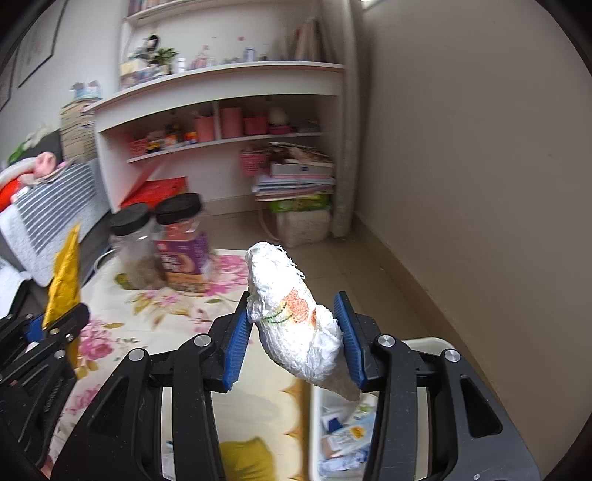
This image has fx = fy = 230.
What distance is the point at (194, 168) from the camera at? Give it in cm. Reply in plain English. 114.0 centimeters, roughly.
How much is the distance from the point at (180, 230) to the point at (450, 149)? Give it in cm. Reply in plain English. Somewhere around 63.6 centimeters.
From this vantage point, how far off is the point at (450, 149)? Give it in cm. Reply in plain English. 45.2 centimeters, roughly.
